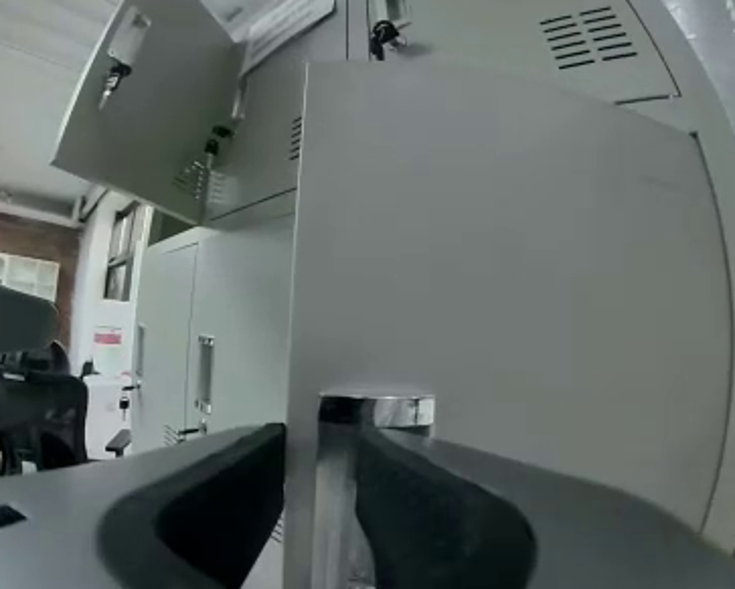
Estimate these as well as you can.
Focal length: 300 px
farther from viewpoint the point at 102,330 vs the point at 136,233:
point at 136,233
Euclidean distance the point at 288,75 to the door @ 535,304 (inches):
17.2
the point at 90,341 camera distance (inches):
111.2
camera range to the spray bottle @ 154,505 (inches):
not in view
